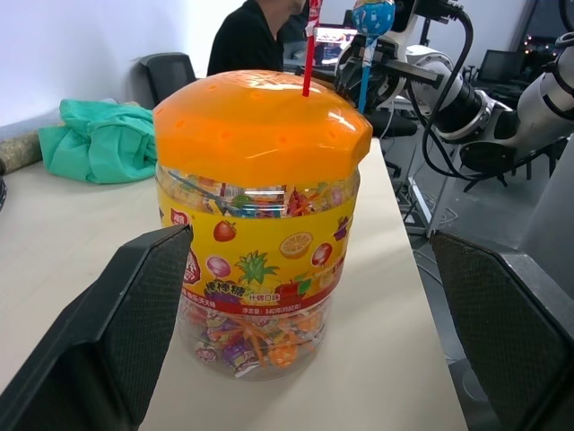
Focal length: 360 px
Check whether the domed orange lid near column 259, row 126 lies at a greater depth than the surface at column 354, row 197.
No

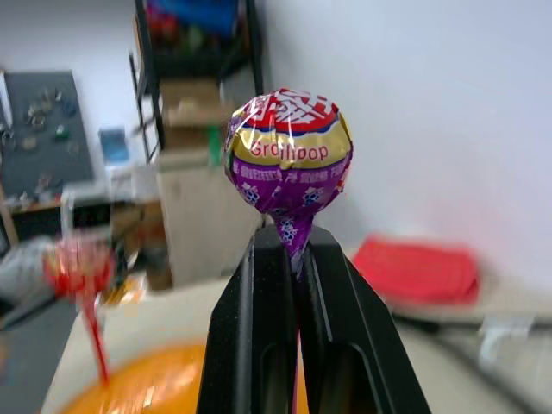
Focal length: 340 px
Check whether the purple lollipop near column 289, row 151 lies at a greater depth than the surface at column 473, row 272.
No

